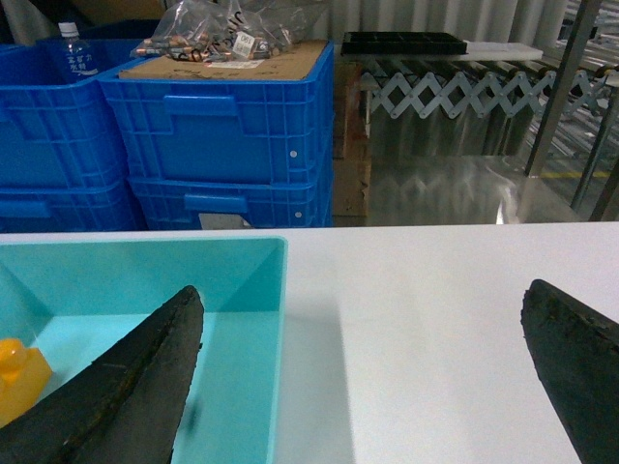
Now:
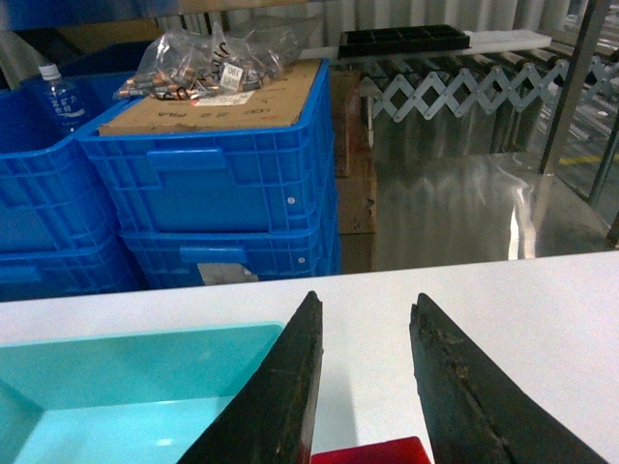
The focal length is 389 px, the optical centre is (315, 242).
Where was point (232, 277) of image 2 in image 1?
[231, 228]
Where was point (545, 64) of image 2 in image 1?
[536, 74]
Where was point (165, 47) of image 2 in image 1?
[184, 11]
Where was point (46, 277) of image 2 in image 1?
[54, 215]
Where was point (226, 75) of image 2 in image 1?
[239, 42]
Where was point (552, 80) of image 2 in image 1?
[542, 90]
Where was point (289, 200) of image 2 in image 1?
[292, 153]
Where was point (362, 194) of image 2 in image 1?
[356, 176]
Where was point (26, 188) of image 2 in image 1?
[45, 121]
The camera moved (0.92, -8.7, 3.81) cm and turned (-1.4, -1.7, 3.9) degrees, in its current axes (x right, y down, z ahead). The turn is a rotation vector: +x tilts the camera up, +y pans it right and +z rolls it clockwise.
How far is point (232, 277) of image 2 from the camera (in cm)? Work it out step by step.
Same point in image 1: (231, 228)
Lens distortion: small
Corrected for the turn = (231, 228) rotated by (1.4, 1.7, -3.9) degrees = (242, 224)
Parallax in y = 224 − 277 = -53 px
Pixels from centre = 224 − 242 = -18 px
Depth = (focal length × move down − pixels from centre × move ahead) ÷ parallax = (389 × (-8.7) − (-18) × 3.81) ÷ (-53) = (-3384.3 − (-68.58)) ÷ (-53) = -3315.72 ÷ (-53) = 62.6 cm
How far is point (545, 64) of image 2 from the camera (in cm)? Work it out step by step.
Same point in image 1: (536, 74)
Lens distortion: small
Corrected for the turn = (536, 74) rotated by (1.4, 1.7, -3.9) degrees = (541, 44)
Parallax in y = 44 − 64 = -20 px
Pixels from centre = 44 − 242 = -198 px
Depth = (focal length × move down − pixels from centre × move ahead) ÷ parallax = (389 × (-8.7) − (-198) × 3.81) ÷ (-20) = (-3384.3 − (-754.38)) ÷ (-20) = -2629.92 ÷ (-20) = 131.5 cm
